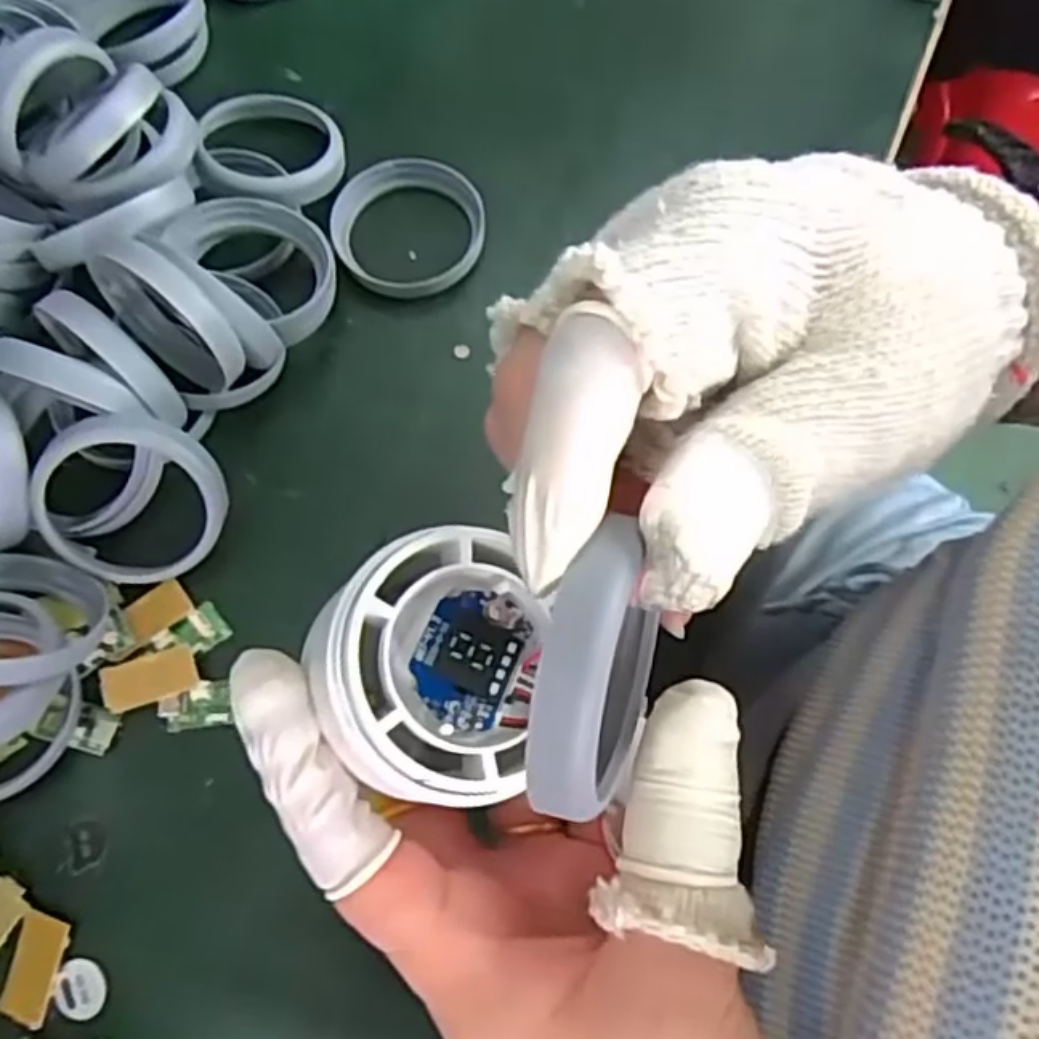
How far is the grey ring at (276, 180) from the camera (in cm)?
36.2
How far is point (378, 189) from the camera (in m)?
0.351
